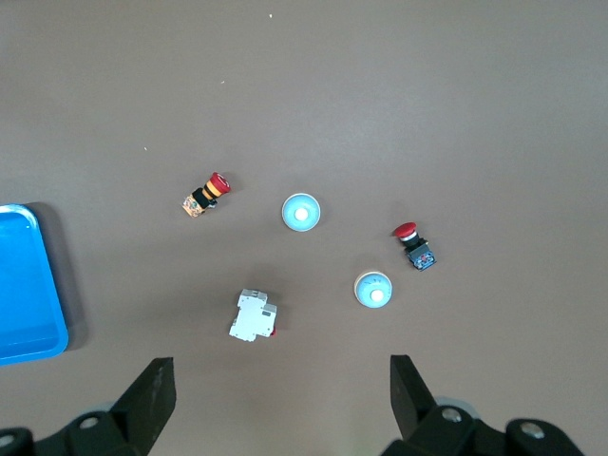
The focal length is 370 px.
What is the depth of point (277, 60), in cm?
58.5
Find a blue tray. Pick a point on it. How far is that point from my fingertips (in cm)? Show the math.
Where the fingertips would meet: pixel (282, 363), depth ~ 16.4 cm
Blue tray: pixel (32, 323), depth ~ 63.9 cm
Forward = object depth - fingertip depth = 63.9 - 16.4 = 47.5 cm
Right of the fingertips ~ -46.9 cm
Down from the fingertips ~ 10.5 cm
Distance = sqrt(forward**2 + right**2 + down**2) = sqrt(47.5**2 + (-46.9)**2 + 10.5**2) = 67.6 cm
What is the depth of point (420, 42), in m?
0.584
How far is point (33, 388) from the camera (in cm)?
65.8
